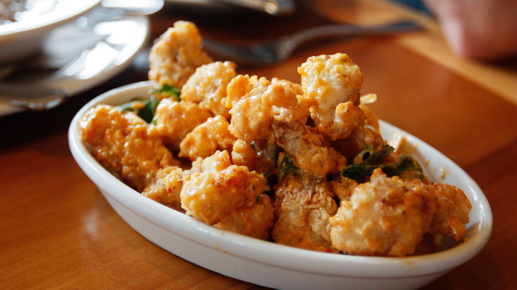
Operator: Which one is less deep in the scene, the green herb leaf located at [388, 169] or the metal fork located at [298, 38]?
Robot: green herb leaf
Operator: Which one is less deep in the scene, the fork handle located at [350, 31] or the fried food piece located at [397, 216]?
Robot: fried food piece
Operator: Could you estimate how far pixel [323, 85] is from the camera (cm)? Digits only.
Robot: 28.5
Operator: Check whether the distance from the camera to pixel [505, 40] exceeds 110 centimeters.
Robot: No.
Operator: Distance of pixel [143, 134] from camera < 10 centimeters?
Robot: No.
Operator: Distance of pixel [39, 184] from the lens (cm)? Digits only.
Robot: 34.1
